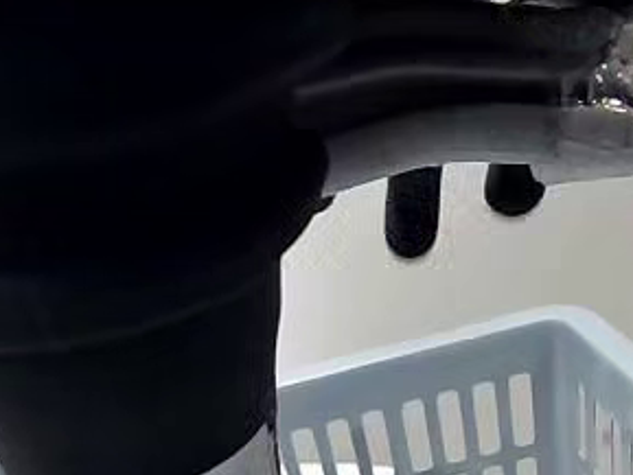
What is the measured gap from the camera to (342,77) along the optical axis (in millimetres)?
71

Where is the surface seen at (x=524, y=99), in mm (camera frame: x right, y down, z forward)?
(24, -16, 79)

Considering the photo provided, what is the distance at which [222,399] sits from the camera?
67mm

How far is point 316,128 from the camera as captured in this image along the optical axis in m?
0.071

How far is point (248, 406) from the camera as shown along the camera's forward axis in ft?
0.234

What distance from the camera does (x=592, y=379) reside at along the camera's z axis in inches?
9.34

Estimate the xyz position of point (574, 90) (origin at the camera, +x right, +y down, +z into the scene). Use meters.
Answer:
(0.030, -0.017, 0.080)

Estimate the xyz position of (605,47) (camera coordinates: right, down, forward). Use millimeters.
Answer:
(34, -22, 81)

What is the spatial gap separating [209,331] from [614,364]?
0.195 metres

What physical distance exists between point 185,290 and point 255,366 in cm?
1.7

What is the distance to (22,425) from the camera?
0.062 meters

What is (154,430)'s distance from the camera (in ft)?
0.212

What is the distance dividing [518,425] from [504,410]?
0.086 feet

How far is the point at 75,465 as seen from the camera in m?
0.064

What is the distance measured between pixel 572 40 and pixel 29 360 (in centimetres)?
6.8

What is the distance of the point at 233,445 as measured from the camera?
7.2 cm
